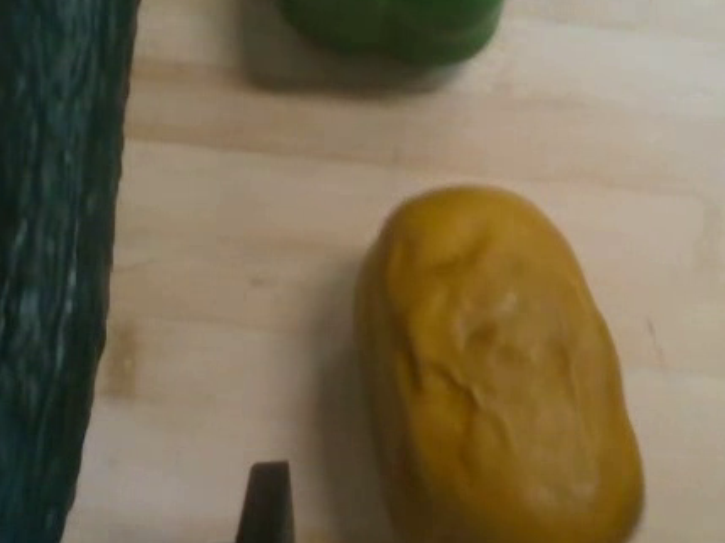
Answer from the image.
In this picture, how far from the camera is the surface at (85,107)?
about 25.0 centimetres

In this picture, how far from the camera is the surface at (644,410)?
about 27.5 centimetres

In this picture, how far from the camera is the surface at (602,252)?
about 28.7 centimetres

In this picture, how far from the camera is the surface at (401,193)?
about 28.6 centimetres

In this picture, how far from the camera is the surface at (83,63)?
about 25.2 centimetres

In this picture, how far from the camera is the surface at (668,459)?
about 27.2 centimetres

